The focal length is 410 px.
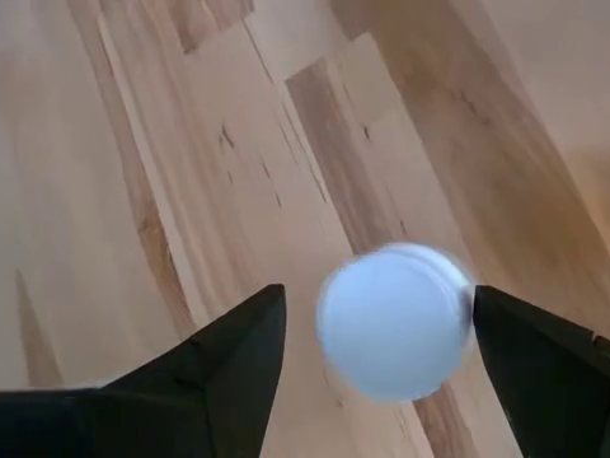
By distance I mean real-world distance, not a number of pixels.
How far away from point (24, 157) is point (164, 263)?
122 mm

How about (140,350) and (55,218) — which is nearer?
(140,350)

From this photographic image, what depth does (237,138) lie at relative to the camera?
201 millimetres

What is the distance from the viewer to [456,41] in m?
0.161

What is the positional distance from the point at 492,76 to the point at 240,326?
13.8 cm

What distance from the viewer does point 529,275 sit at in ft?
0.476

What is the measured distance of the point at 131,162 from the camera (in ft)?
0.743

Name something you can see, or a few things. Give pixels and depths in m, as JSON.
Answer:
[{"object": "white-capped pill bottle", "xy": [394, 319], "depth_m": 0.089}]

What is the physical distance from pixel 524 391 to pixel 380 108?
0.127 m

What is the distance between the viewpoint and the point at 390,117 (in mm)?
171

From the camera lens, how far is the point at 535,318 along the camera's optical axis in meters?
0.078

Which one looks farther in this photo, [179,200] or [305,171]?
[179,200]

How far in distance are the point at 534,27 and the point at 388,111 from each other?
2.50 inches

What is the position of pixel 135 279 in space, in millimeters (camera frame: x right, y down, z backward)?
(-87, 26, -221)

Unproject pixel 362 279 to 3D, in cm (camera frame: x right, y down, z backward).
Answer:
(1.3, 1.1, -9.3)

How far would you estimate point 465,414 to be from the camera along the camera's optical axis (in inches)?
5.97

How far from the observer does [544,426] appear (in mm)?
71

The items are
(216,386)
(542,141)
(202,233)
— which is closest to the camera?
(216,386)
